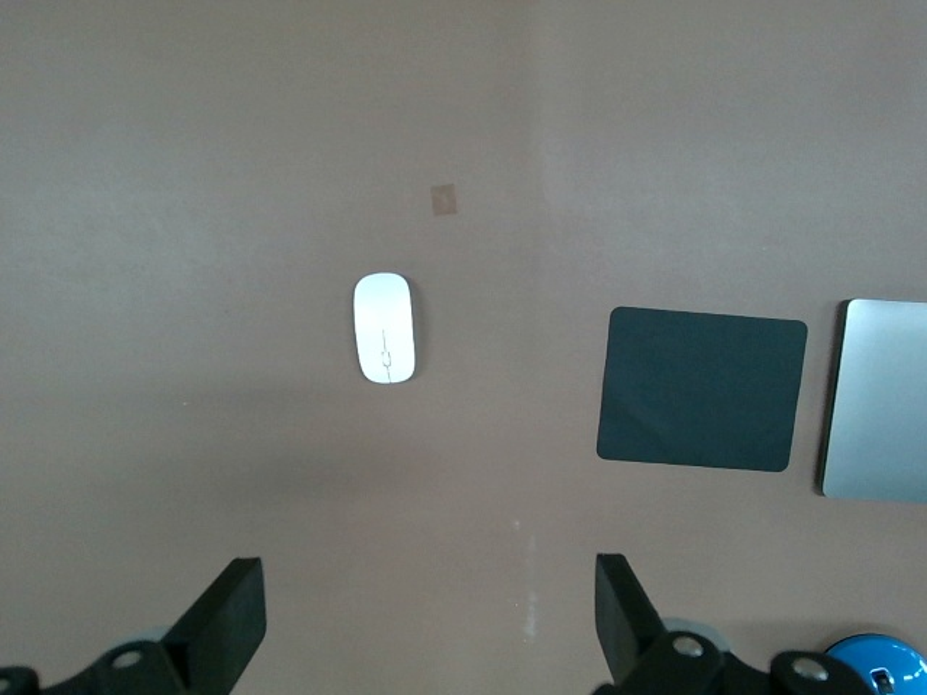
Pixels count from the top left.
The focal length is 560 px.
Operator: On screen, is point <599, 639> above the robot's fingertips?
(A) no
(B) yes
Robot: A
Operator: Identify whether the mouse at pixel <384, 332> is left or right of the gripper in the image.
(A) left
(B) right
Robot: A
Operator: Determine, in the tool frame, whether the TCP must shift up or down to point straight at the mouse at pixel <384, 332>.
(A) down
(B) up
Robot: B
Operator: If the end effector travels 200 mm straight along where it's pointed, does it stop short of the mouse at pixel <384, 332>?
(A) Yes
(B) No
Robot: A
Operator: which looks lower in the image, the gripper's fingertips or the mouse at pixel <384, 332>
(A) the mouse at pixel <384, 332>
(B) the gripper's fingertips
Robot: B
